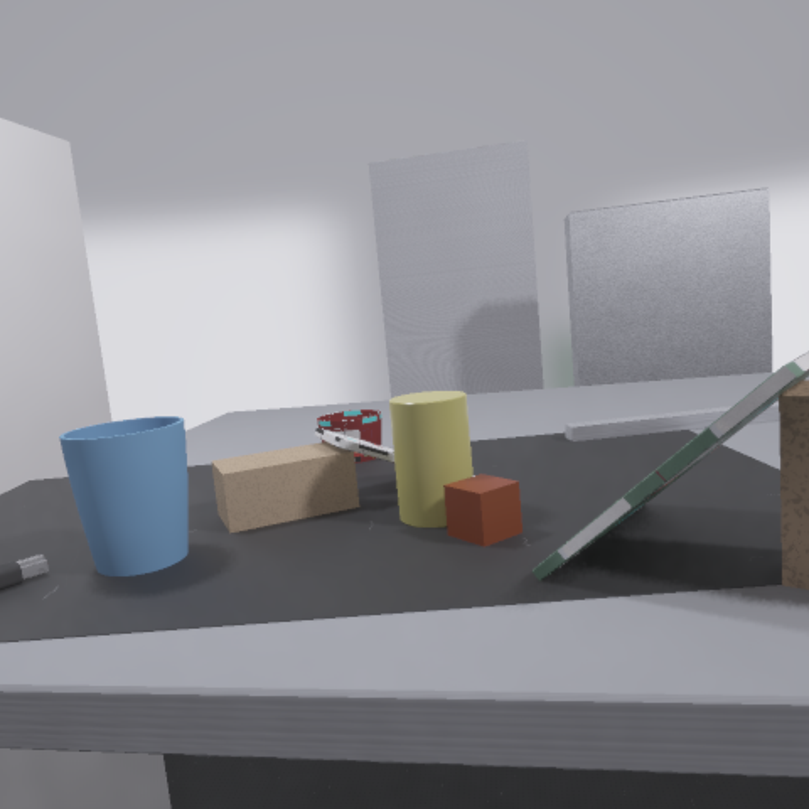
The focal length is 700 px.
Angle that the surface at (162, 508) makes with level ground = 83°
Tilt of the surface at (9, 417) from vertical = 0°
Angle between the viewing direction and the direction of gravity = 82°
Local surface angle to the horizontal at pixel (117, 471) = 85°
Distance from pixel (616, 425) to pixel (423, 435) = 28.0 cm
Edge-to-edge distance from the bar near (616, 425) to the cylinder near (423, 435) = 20.3 cm
